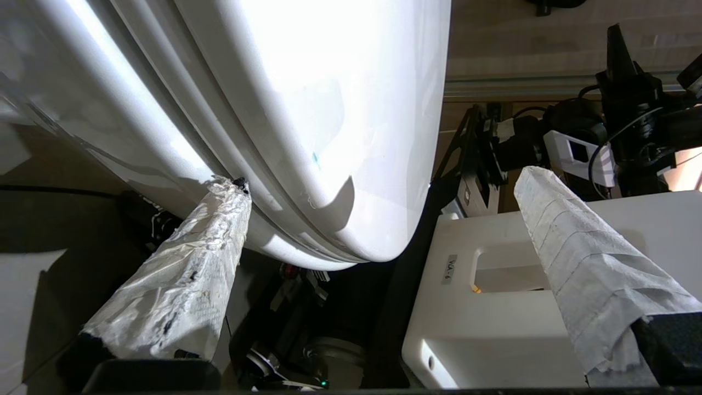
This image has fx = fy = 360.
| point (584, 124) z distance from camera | 52.1 cm |
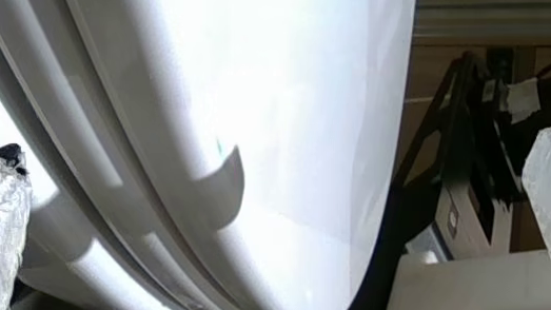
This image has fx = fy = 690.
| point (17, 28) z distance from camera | 12.0 cm |
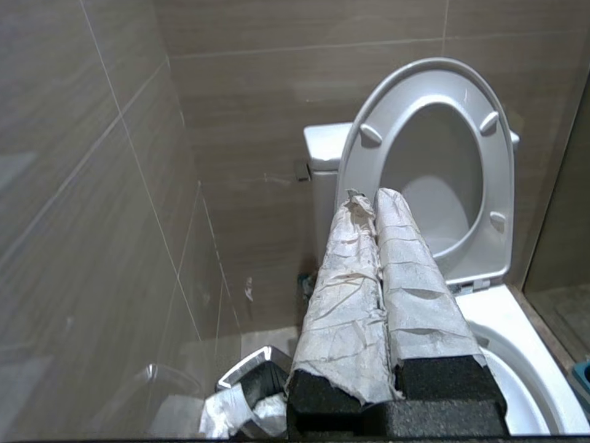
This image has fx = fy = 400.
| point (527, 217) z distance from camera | 116.3 cm |
